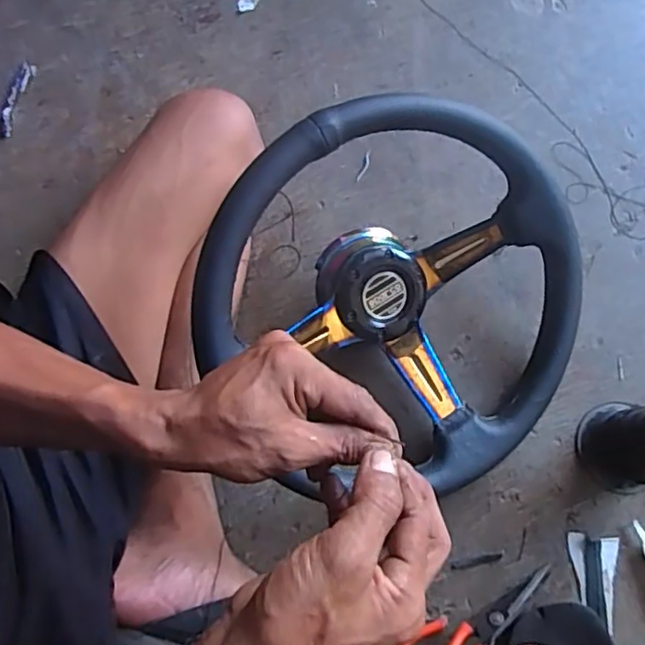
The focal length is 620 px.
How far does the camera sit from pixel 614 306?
0.61 metres

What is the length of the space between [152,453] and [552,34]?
25.02 inches

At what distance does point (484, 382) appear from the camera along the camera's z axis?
607 millimetres

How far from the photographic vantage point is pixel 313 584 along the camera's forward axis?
29.6 centimetres

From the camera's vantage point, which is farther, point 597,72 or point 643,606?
point 597,72

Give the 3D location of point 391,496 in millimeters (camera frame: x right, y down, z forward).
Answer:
(35, 84, 316)

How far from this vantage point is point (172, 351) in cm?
55.2

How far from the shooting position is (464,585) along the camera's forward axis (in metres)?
0.57

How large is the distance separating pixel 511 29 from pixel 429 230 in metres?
0.27

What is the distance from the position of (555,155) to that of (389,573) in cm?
50.3

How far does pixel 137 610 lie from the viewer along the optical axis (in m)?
0.51

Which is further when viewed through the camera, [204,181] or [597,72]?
[597,72]

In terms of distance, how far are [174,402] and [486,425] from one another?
1.019 ft

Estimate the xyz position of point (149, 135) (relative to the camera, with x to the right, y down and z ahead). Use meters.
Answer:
(-0.151, -0.166, 0.542)

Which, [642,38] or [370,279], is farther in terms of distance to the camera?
[642,38]

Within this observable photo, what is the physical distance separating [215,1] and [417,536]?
25.31 inches

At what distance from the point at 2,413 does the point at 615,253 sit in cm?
56.3

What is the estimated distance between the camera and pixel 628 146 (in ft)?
2.13

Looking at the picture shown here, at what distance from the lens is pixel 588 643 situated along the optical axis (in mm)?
522

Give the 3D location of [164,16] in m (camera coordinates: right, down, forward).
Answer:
(-0.186, -0.363, 0.713)

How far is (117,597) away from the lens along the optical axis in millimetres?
508
